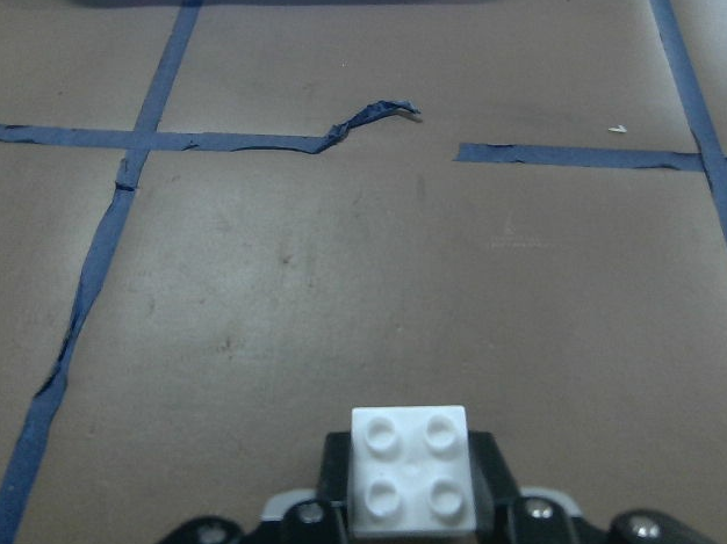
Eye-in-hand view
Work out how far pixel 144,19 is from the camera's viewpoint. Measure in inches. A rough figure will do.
11 in.
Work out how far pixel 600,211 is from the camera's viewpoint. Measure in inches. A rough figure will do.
8 in.
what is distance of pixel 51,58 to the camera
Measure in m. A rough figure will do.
0.26 m.
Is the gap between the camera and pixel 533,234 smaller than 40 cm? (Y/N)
Y.
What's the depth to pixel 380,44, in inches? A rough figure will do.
10 in.
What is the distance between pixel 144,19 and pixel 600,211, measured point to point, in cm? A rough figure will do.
24 cm.
